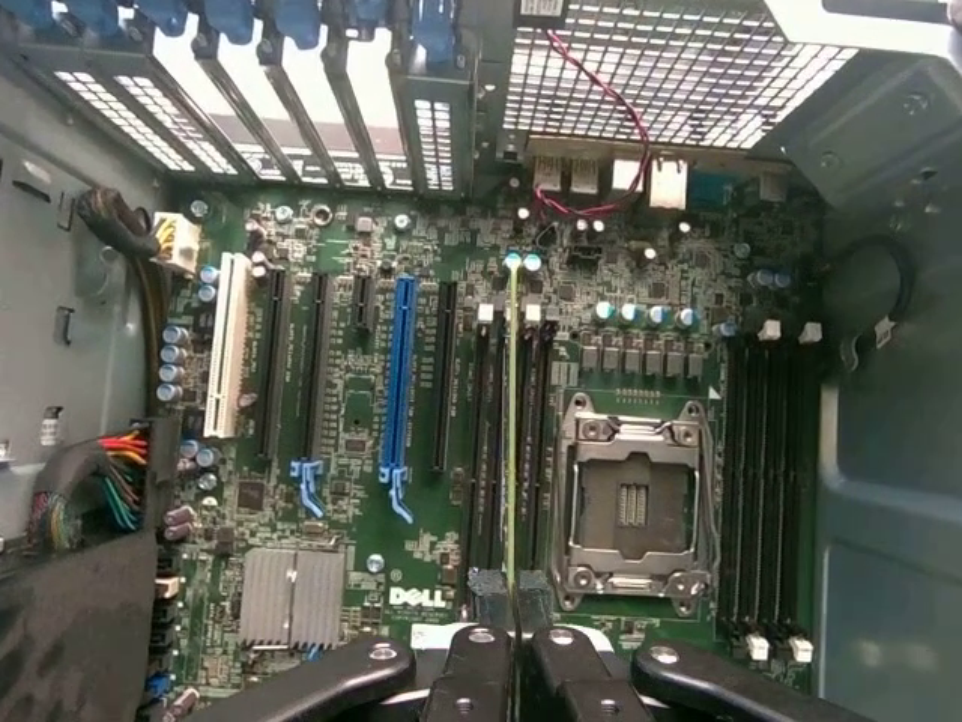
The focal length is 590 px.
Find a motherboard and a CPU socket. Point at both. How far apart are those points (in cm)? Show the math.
Motherboard: at (335, 369), depth: about 28.7 cm
CPU socket: at (633, 474), depth: about 28.4 cm
Offset in the image plane: about 15.2 cm
Depth offset = 28.7 - 28.4 = 0.3 cm
Distance = sqrt(offset in the image plane^2 + depth offset^2) = sqrt(15.2^2 + 0.3^2) = 15.2 cm
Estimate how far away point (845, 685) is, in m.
0.261
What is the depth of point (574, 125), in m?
0.252
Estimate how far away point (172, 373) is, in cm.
27.6
